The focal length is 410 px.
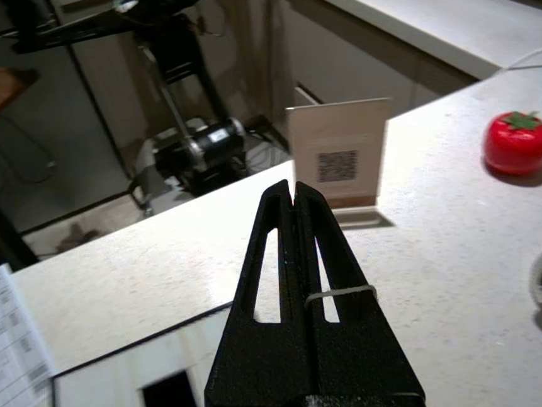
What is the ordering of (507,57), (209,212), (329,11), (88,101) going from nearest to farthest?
(209,212), (507,57), (329,11), (88,101)

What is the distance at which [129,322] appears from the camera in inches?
17.18

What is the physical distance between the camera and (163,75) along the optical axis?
125.8cm

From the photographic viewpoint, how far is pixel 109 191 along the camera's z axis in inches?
72.89

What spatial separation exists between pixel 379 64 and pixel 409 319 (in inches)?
31.39

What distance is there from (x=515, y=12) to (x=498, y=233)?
603mm

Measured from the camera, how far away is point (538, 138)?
49.8 cm

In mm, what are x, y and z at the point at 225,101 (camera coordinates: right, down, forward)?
(-197, -440, 1781)

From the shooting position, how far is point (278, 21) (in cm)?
143.6

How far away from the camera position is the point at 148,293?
0.46m

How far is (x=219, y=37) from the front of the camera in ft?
5.24

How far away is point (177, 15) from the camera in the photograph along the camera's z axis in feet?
3.95

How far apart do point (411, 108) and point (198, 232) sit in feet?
2.31

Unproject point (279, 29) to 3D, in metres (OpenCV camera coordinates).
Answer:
(0.028, -0.609, 1.463)

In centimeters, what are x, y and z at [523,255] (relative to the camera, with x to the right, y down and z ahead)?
(27.7, 5.8, 45.5)

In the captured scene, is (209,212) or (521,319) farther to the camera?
(209,212)

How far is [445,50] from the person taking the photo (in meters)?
0.81

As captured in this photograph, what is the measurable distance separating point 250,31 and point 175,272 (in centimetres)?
139.2

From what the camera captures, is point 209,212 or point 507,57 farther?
point 507,57

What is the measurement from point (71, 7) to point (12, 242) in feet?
2.65

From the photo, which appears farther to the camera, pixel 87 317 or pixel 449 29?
pixel 449 29

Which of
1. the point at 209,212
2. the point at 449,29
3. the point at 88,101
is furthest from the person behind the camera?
the point at 88,101

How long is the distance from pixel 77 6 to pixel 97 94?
0.33m
